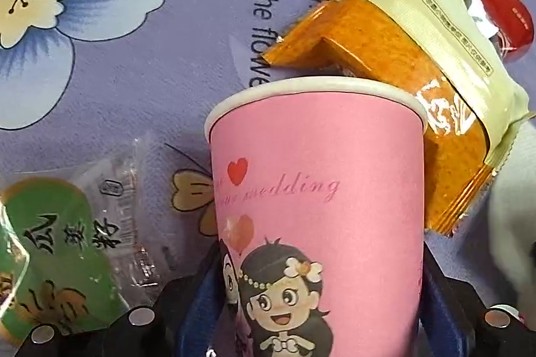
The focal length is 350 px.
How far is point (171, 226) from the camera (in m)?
0.124
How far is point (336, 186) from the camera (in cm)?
8.3
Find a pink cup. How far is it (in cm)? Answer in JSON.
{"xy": [315, 160], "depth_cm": 8.4}
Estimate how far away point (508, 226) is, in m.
0.177
